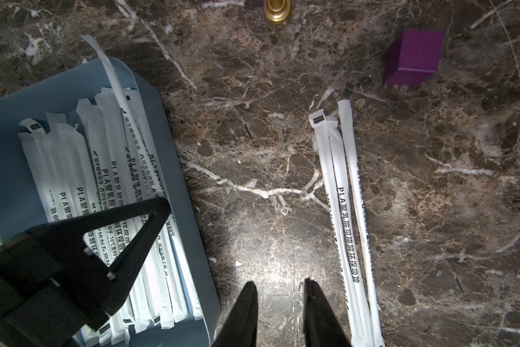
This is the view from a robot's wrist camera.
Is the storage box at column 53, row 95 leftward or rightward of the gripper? left
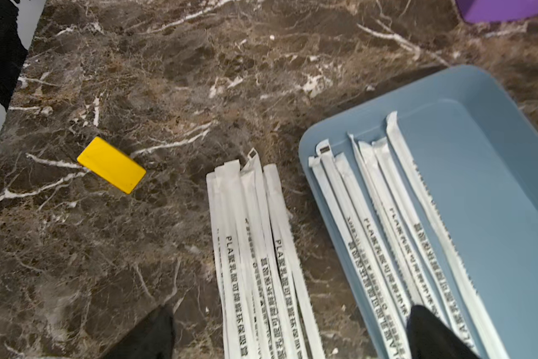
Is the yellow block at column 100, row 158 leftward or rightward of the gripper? left
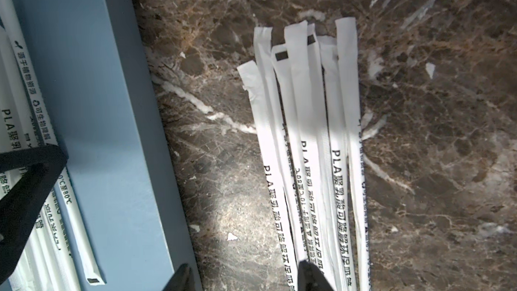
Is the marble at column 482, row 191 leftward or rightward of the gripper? right
